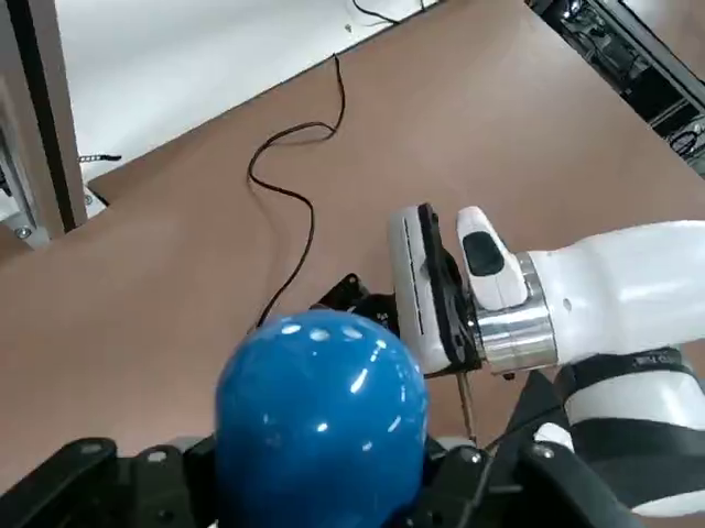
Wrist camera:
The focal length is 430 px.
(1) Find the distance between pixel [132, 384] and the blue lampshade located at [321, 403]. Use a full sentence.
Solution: Pixel [132, 384] and the blue lampshade located at [321, 403] sit about 33.7 cm from each other.
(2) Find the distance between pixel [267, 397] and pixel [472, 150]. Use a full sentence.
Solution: Pixel [267, 397] and pixel [472, 150] sit about 71.8 cm from each other.
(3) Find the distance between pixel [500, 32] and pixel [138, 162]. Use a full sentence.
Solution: Pixel [500, 32] and pixel [138, 162] sit about 89.7 cm from each other.
